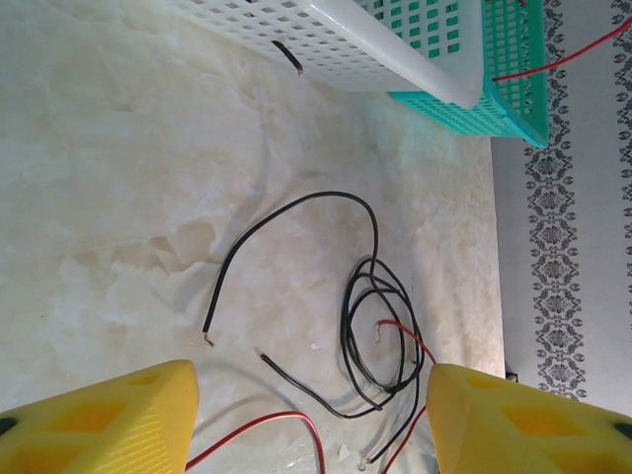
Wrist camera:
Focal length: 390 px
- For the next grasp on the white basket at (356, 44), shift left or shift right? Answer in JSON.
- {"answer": "right"}
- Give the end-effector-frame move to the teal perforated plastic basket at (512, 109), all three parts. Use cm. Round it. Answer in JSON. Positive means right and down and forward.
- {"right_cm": 18, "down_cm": -3, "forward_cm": 30}
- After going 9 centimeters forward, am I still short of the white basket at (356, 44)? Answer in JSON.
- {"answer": true}
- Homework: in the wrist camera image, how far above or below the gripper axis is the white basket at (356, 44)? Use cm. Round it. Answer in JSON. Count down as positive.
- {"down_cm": -7}
